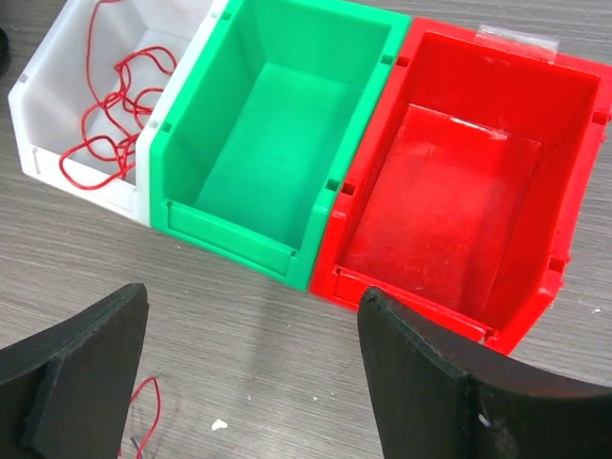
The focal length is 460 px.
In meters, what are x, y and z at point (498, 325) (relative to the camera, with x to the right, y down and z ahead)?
(0.110, 0.055, 0.276)

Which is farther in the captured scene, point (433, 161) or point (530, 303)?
point (433, 161)

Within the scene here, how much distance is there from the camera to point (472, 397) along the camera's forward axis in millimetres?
74

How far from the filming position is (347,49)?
0.334 m

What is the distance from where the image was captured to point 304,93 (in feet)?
1.233

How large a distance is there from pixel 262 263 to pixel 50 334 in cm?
20.9

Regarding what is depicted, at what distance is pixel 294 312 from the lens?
1.070 feet

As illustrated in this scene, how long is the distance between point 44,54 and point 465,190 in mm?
317

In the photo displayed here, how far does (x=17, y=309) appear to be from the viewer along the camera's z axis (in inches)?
13.40

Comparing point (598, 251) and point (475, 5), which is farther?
point (475, 5)

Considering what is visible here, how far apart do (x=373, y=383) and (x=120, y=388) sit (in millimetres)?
71

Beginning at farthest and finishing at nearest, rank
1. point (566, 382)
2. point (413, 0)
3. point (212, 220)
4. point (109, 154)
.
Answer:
point (413, 0) → point (109, 154) → point (212, 220) → point (566, 382)

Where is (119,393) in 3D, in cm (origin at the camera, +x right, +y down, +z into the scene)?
(-4.9, 4.3, 11.6)

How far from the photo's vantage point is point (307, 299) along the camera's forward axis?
1.077 ft

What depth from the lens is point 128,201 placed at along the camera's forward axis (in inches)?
12.50

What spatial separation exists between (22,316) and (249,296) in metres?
0.181

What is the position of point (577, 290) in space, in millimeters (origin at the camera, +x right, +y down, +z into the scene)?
(176, 40, 319)

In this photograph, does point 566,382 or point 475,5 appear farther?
point 475,5

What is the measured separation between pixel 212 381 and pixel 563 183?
0.817ft

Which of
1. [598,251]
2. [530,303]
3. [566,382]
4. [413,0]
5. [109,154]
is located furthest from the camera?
[413,0]

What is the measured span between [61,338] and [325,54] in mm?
308

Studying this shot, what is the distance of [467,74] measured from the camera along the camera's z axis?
1.034 ft

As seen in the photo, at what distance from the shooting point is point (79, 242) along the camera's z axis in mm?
353
